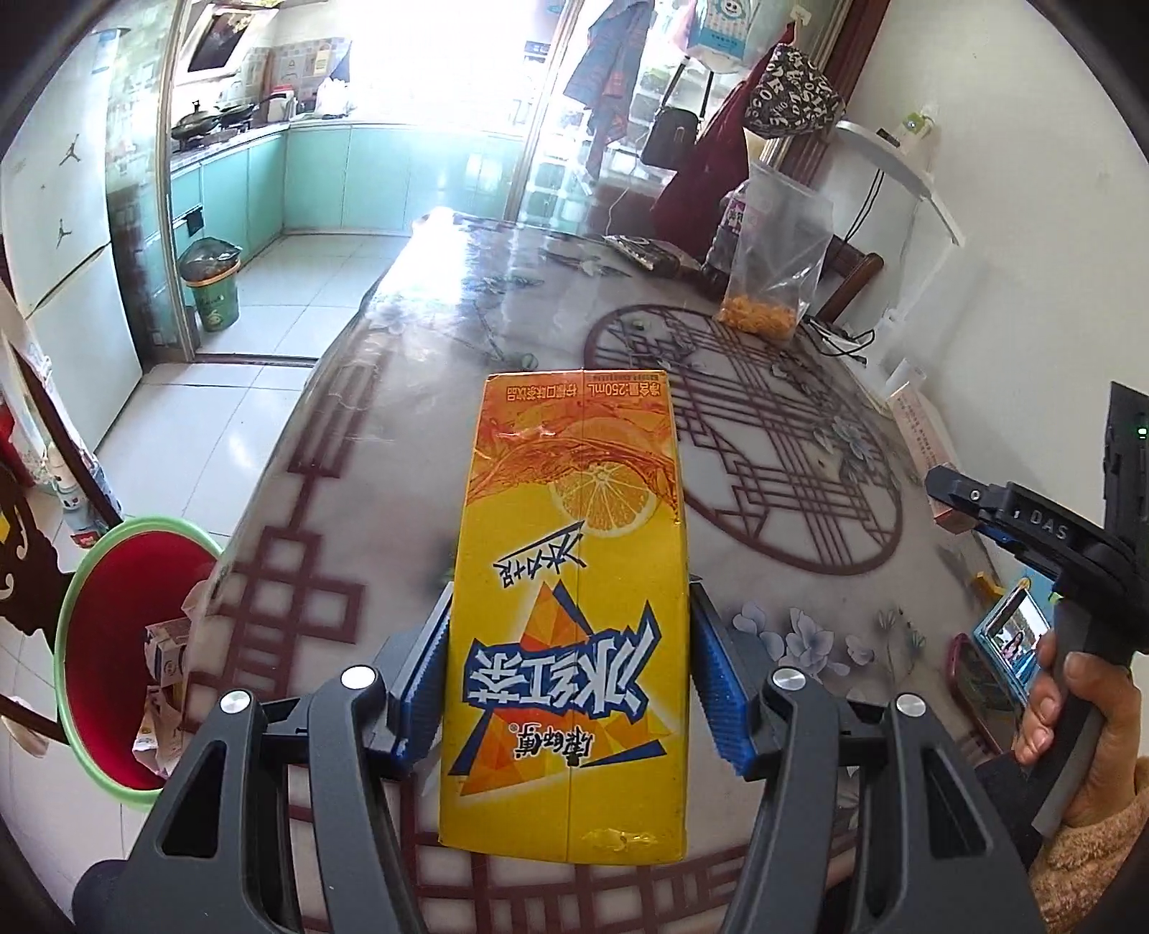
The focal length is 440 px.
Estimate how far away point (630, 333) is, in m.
0.49
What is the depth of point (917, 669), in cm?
28.7
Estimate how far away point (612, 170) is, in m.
0.99
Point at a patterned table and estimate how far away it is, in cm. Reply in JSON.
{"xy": [447, 373], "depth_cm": 35.8}
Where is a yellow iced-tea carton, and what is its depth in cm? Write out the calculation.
Pixel: (576, 575)
Edge pixels: (449, 616), (689, 618)
Span in the image = √((689 - 449)² + (618 - 616)²) = 240 px
True span ≈ 5.5 cm
Depth = focal length · true span / span in the image = 440 · 5.5 / 240 = 10.1 cm
